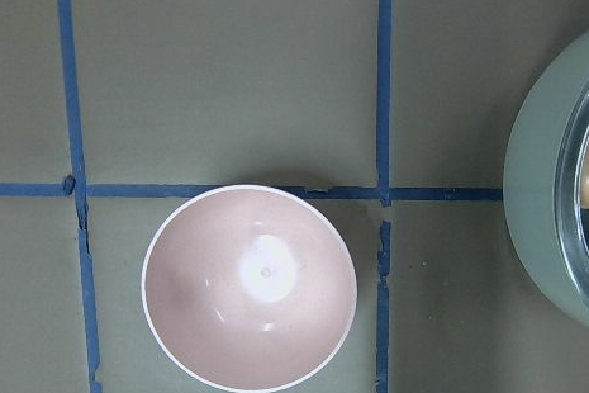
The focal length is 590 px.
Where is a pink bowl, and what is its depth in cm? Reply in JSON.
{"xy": [248, 284], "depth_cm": 46.5}
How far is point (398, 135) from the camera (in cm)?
45.6
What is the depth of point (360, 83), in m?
0.448
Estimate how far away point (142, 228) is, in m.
0.464
